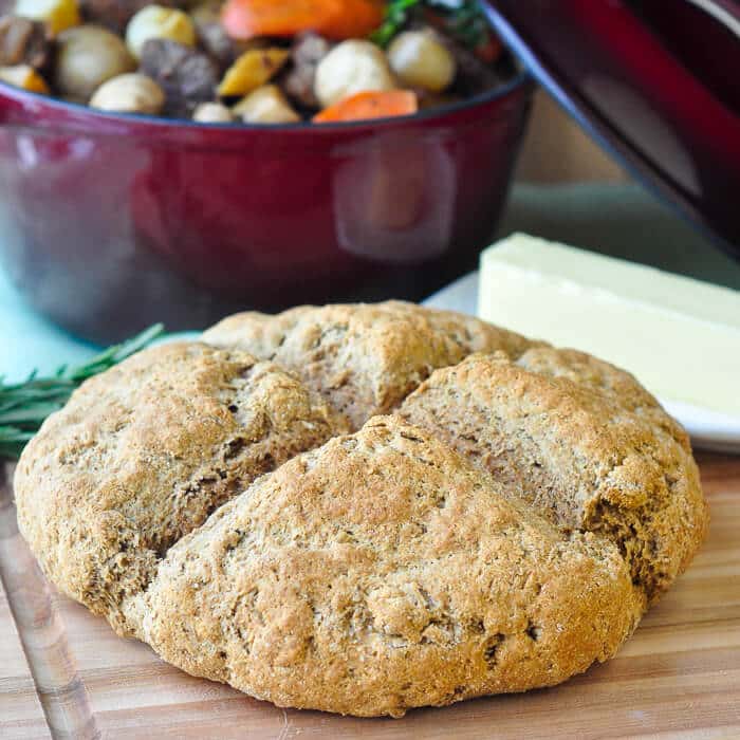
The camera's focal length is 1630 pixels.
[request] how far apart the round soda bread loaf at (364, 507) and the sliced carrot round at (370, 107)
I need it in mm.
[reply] My estimate is 231mm.
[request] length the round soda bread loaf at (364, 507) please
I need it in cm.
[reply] Somewhere around 21.0cm.
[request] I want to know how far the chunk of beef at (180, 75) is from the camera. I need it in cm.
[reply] 67.0cm, roughly.
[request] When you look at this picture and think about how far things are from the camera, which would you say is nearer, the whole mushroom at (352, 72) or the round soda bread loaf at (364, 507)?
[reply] The round soda bread loaf is the nearer one.
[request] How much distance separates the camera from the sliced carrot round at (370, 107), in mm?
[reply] Around 663mm.
